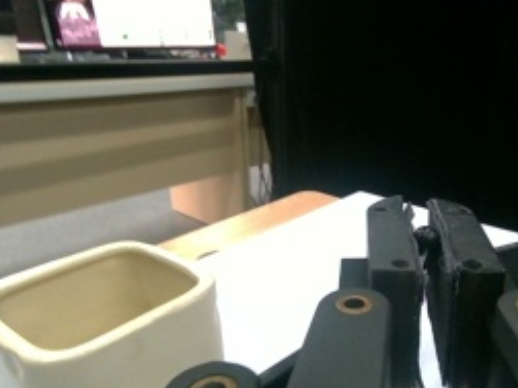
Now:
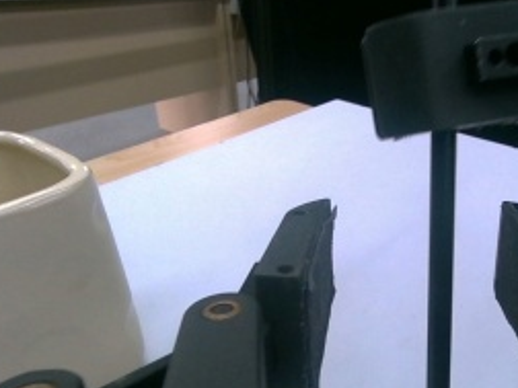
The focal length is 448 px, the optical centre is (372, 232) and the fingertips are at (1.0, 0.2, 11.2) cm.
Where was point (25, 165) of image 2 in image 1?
[145, 269]
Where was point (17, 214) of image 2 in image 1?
[173, 313]
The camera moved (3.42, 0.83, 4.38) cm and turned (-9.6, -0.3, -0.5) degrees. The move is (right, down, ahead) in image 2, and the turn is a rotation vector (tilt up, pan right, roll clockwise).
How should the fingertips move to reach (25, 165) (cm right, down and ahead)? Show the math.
Match in image 1: (145, 269)
Lens distortion: small
Without the rotation = (145, 269) rotated by (9.6, 0.3, 0.5) degrees = (148, 192)
Disparity in x = 148 - 25 = 123 px
Pixels from centre = 148 - 372 = -224 px
Depth = (focal length * move right - pixels from centre * move ahead) / disparity = (448 * 3.42 - (-224) * 4.38) / 123 = (1532.16 - (-981.12)) / 123 = 2513.28 / 123 = 20.4 cm
Right of the camera ~ -16.0 cm
Down from the camera ~ -3.1 cm
Offset = (right, down, depth) - fingertips = (-16.0, -3.1, 20.4) - (1.0, 0.2, 11.2) = (-17.0, -3.3, 9.2) cm
Between the fingers? no
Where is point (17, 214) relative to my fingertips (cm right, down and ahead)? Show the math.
Match in image 1: (173, 313)
Lens distortion: small
Without the rotation = (173, 313) rotated by (9.6, 0.3, 0.5) degrees = (179, 235)
Disparity in x = 179 - 17 = 162 px
Pixels from centre = 179 - 372 = -193 px
Depth = (focal length * move right - pixels from centre * move ahead) / disparity = (448 * 3.42 - (-193) * 4.38) / 162 = (1532.16 - (-845.34)) / 162 = 2377.5 / 162 = 14.7 cm
Right of the camera ~ -11.8 cm
Down from the camera ~ -0.6 cm
Offset = (right, down, depth) - fingertips = (-11.8, -0.6, 14.7) - (1.0, 0.2, 11.2) = (-12.8, -0.8, 3.5) cm
Between the fingers? no
